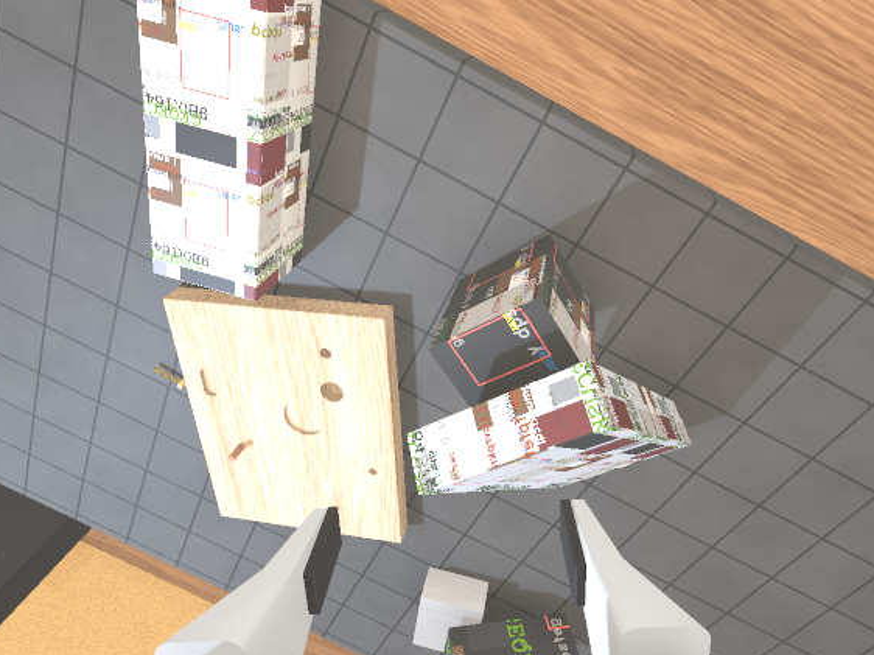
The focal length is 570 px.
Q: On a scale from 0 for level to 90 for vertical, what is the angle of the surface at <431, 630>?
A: approximately 0 degrees
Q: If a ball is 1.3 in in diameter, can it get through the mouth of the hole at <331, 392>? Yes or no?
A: no
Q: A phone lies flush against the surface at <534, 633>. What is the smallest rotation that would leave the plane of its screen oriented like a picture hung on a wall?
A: approximately 0 degrees
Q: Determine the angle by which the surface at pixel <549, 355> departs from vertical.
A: approximately 90 degrees
